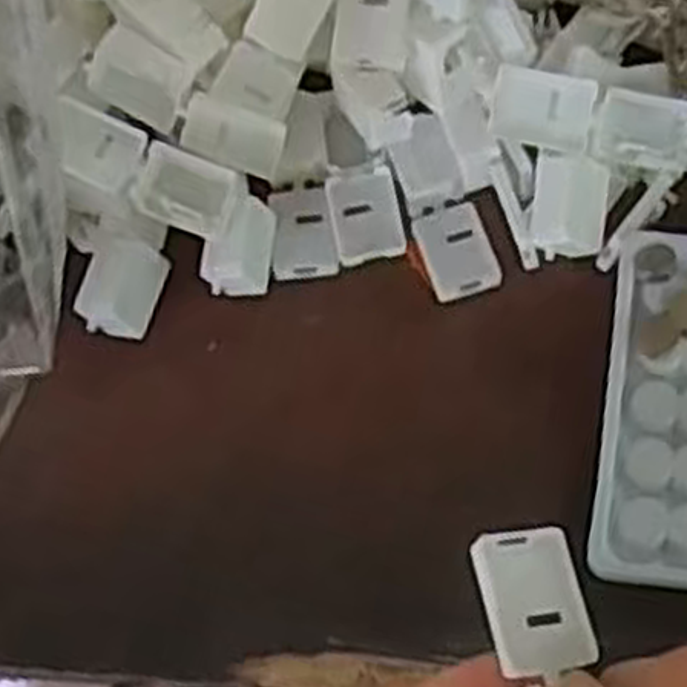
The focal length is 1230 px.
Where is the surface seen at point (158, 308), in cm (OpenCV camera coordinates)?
(-5.2, -0.9, 35.9)

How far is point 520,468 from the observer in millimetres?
337

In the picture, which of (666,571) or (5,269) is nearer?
(666,571)

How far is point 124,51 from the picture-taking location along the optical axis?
13.73 inches

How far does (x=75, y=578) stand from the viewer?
1.100 ft

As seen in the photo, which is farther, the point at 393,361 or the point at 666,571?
the point at 393,361

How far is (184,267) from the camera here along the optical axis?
36.0 cm

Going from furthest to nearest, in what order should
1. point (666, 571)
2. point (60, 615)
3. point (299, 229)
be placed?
point (299, 229) > point (60, 615) > point (666, 571)

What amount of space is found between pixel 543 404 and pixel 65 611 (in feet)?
0.464

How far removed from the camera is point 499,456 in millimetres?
340

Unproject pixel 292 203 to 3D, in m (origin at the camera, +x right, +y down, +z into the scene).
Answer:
(-0.015, -0.041, 0.370)

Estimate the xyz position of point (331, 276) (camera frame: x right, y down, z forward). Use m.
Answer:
(-0.003, -0.019, 0.361)

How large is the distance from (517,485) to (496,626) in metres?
0.116

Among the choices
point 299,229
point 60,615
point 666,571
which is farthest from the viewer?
point 299,229

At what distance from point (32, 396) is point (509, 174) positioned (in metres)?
0.146

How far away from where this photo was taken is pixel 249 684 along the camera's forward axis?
0.318m

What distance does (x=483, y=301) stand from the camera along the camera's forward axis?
0.352m

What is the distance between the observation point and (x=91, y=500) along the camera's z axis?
1.122 feet

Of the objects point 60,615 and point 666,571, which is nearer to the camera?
point 666,571

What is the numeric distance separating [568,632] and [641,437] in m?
0.096

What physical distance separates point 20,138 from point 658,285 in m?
0.178

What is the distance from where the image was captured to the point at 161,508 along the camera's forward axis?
0.344 m

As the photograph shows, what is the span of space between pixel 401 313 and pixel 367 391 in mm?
24
